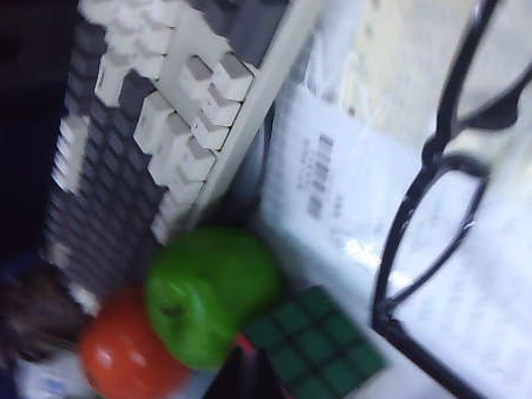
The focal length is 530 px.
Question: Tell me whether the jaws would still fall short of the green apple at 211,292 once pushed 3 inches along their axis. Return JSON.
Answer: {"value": true}

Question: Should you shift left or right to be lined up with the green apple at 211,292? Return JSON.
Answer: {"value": "left"}

